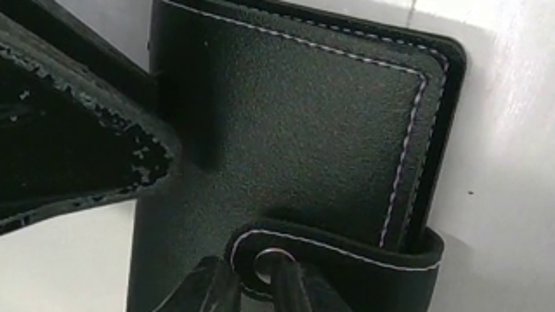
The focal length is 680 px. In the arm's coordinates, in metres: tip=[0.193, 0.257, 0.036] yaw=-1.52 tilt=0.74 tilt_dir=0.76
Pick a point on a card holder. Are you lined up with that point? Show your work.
Card holder: pixel (307, 123)
Where the gripper would land, going straight down: (272, 268)
Error right in the picture ≈ 0.005 m
Error up in the picture ≈ 0.032 m
Picture right, in the arm's axes = (cos(yaw), sin(yaw)) = (cos(-1.52), sin(-1.52)) = (0.051, -0.999)
Picture up, in the arm's axes = (-sin(yaw), cos(yaw)) = (0.999, 0.051)
Move = error right × picture right + error up × picture up = 0.005 × (0.051, -0.999) + 0.032 × (0.999, 0.051) = (0.032, -0.003) m
New position = tip + move = (0.193, 0.257) + (0.032, -0.003) = (0.225, 0.254) m
Length of the move = √(0.032² + (-0.003)²) = 0.032 m
Lined up (within 0.02 m)? 0.032 ≥ 0.02, so no
